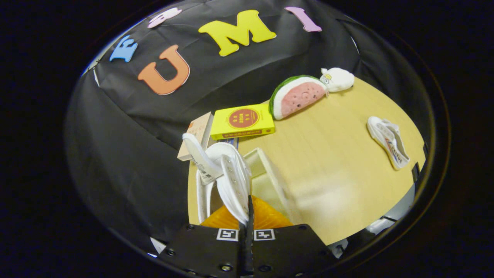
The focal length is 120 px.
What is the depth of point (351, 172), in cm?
27.2
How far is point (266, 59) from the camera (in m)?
0.560
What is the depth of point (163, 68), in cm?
45.4
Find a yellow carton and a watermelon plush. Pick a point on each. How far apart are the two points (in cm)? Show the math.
Yellow carton: pixel (244, 121), depth: about 51.9 cm
Watermelon plush: pixel (302, 89), depth: about 43.8 cm
Difference in the image plane: about 28.2 cm
Depth difference = 51.9 - 43.8 = 8.1 cm
Distance = sqrt(difference in the image plane^2 + depth difference^2) = sqrt(28.2^2 + 8.1^2) = 29.3 cm
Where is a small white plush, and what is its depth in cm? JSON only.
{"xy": [337, 78], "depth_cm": 40.2}
